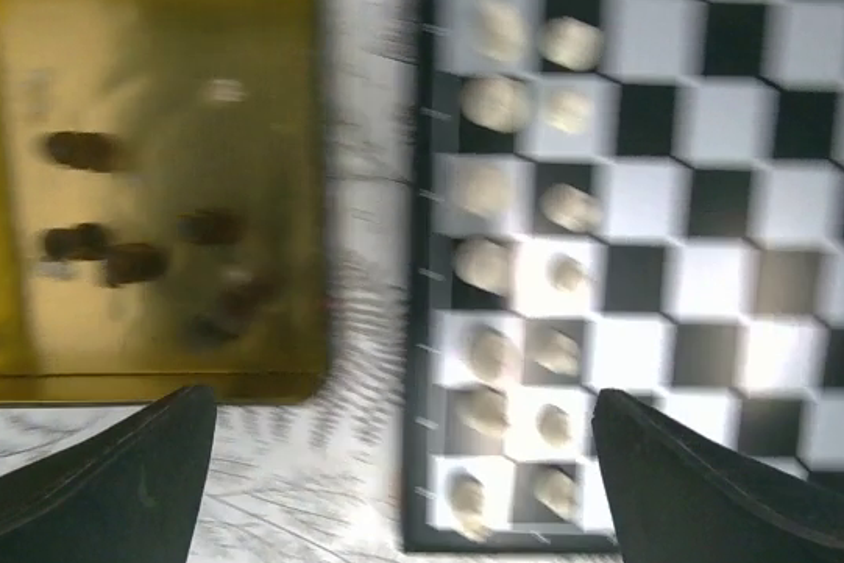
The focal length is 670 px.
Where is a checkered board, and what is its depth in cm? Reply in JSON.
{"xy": [765, 159], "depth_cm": 26.8}
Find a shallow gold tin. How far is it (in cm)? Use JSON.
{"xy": [139, 39], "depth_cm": 27.1}
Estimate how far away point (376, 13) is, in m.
0.273
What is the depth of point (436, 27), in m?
0.259
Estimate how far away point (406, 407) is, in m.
0.286
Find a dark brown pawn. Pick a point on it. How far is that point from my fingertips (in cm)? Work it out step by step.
Where the fingertips would meet: at (406, 404), depth ≈ 14.9 cm
Dark brown pawn: at (134, 261), depth ≈ 28.4 cm
Forward = object depth - fingertip depth = 28.4 - 14.9 = 13.5 cm
Right of the fingertips ≈ -11.7 cm
Down from the fingertips ≈ -4.4 cm
Straight-line distance = sqrt(forward^2 + right^2 + down^2) = sqrt(13.5^2 + (-11.7)^2 + (-4.4)^2) = 18.4 cm
